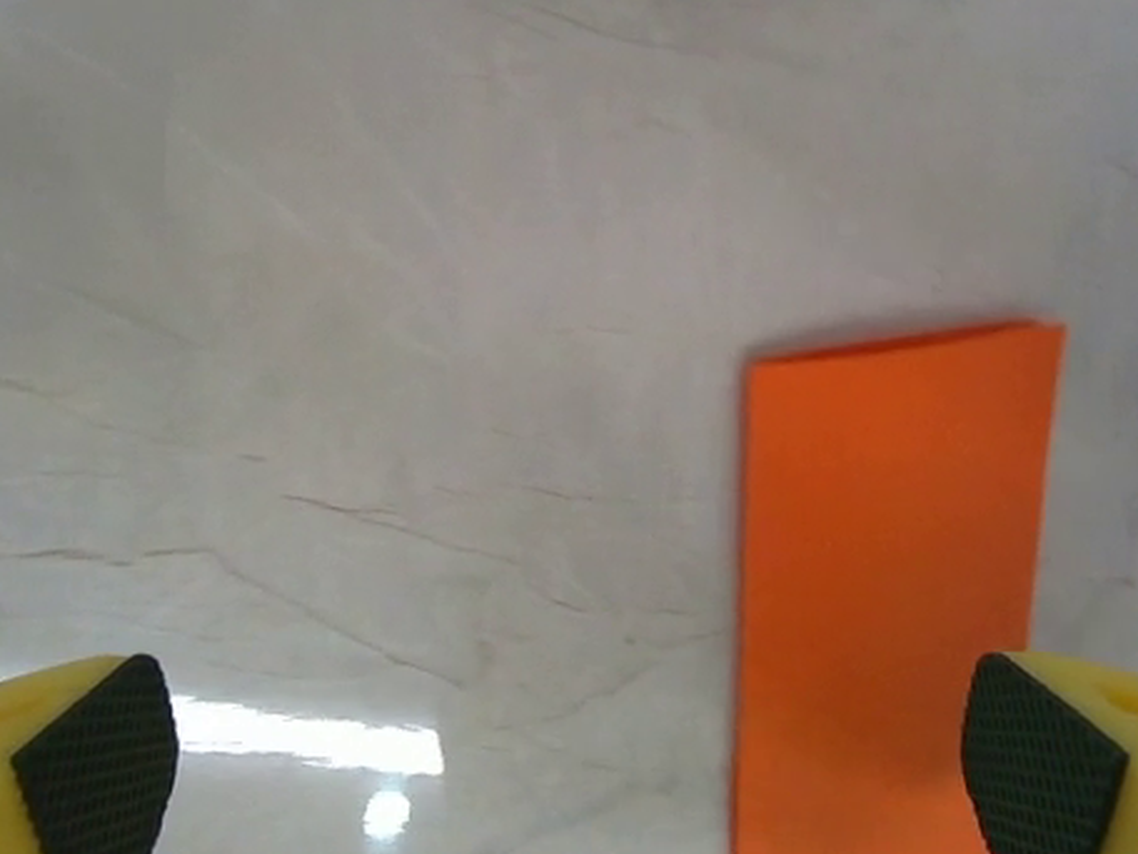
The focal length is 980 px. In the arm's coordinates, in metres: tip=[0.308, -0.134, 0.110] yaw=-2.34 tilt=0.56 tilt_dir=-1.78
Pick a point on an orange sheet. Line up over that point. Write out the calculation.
Orange sheet: pixel (897, 455)
Spot straight below the gripper: (314, 456)
Offset right in the picture ≈ 0.140 m
Offset up in the picture ≈ -0.019 m
Picture right, in the arm's axes = (cos(yaw), sin(yaw)) = (cos(-2.34), sin(-2.34)) = (-0.696, -0.718)
Picture up, in the arm's axes = (-sin(yaw), cos(yaw)) = (0.718, -0.696)
Move = offset right × picture right + offset up × picture up = 0.140 × (-0.696, -0.718) + (-0.019) × (0.718, -0.696) = (-0.111, -0.087) m
Target = tip + move = (0.308, -0.134) + (-0.111, -0.087) = (0.197, -0.221) m
Distance to move = √((-0.111)² + (-0.087)²) = 0.141 m
Lined up to begin with (within 0.02 m)? 0.141 ≥ 0.02, so no
